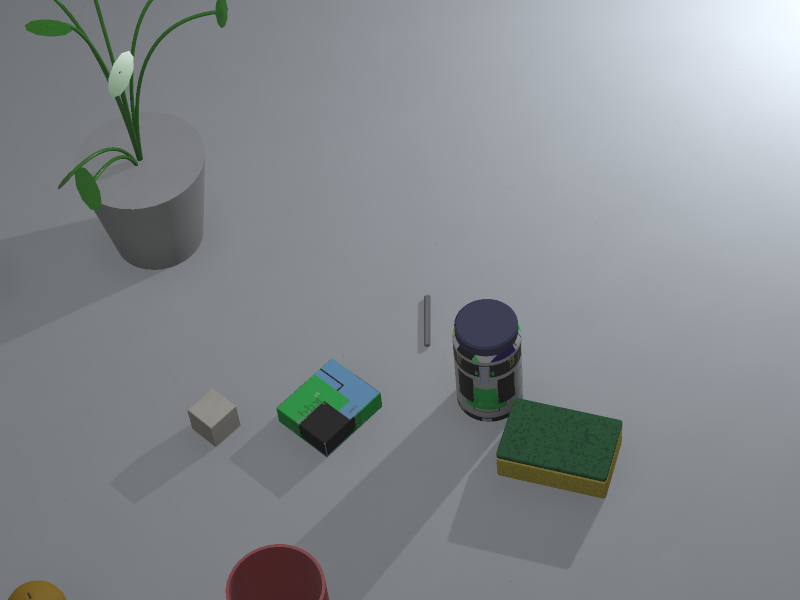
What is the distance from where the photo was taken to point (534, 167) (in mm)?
2151

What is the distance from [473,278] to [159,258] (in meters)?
0.346

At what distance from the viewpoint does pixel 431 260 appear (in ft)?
6.815

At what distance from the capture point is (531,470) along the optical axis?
1871mm

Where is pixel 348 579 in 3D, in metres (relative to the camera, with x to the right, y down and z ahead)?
(-0.050, 0.272, 1.837)

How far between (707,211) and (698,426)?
289 mm

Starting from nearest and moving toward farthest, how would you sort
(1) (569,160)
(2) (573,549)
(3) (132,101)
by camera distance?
1. (2) (573,549)
2. (3) (132,101)
3. (1) (569,160)

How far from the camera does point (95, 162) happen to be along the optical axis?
2.028 meters

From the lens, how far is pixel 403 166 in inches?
85.28

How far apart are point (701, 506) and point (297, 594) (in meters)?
0.407

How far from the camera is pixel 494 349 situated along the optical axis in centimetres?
184.1

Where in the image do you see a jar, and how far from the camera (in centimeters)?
(487, 359), 185.2 centimeters

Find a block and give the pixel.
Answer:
(213, 417)

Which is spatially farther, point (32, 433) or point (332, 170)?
point (332, 170)

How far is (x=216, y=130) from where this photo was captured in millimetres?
2221

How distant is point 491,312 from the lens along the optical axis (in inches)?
73.42

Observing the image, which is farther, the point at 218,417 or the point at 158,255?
the point at 158,255

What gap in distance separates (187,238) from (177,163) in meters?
0.094

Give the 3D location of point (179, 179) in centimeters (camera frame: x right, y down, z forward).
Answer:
(-23.4, -12.8, 200.4)
